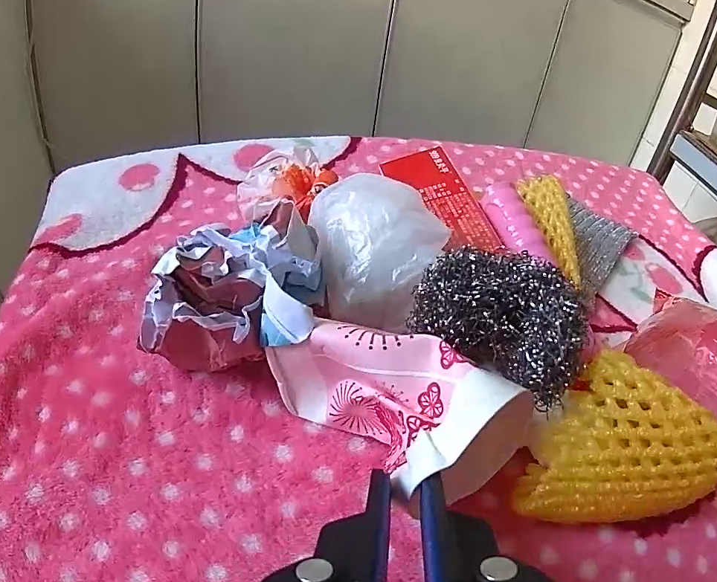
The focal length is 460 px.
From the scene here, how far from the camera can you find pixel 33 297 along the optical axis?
19.6 cm

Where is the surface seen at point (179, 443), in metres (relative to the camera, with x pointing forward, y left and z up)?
(0.154, 0.067, -0.054)

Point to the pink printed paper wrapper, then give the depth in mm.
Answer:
(379, 395), 136 mm

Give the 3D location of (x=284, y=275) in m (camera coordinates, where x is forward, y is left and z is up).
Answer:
(0.152, 0.025, 0.006)

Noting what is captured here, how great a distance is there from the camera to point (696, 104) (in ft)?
1.769

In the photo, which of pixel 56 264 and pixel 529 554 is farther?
pixel 56 264

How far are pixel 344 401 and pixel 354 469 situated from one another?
2.7 cm

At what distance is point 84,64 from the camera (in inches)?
30.22

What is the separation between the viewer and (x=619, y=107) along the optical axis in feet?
3.399

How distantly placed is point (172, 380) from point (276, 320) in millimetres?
65

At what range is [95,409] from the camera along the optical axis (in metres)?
0.159

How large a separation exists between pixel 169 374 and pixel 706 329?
0.263m

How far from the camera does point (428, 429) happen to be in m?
0.119

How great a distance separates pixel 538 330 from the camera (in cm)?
12.9

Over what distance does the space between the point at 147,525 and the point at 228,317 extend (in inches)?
3.03

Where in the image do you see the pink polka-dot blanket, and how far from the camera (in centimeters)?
(111,458), 14.5 centimeters

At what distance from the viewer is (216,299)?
5.89 inches

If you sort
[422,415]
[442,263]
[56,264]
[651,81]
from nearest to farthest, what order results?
1. [422,415]
2. [442,263]
3. [56,264]
4. [651,81]

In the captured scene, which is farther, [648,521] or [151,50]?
[151,50]
